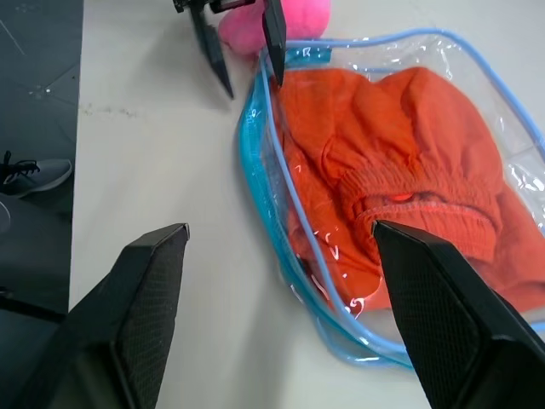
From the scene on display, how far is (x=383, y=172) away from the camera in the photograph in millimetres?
208

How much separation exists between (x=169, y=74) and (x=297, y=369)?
0.235 meters

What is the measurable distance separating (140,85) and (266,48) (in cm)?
10.4

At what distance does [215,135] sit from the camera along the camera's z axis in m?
0.248

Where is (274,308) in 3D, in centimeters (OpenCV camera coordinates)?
(0.4, 6.1, 19.7)

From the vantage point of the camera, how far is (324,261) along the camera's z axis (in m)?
0.177

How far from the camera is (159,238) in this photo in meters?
0.084

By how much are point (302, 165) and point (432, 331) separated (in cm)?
15.8

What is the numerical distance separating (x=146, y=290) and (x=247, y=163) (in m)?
0.160

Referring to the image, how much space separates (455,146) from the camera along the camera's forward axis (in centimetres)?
23.2

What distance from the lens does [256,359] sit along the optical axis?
18.2cm

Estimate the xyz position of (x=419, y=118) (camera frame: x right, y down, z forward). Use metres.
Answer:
(0.107, -0.061, 0.235)

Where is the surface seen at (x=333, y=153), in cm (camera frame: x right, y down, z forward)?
(4.3, -3.3, 21.8)

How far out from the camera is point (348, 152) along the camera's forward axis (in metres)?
0.220

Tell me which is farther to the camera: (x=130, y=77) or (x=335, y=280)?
(x=130, y=77)

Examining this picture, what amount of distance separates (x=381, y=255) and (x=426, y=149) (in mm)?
154

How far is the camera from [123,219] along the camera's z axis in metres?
0.209

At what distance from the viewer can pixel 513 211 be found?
8.77 inches

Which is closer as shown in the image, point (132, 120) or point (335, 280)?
point (335, 280)

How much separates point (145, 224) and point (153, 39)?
6.99 inches
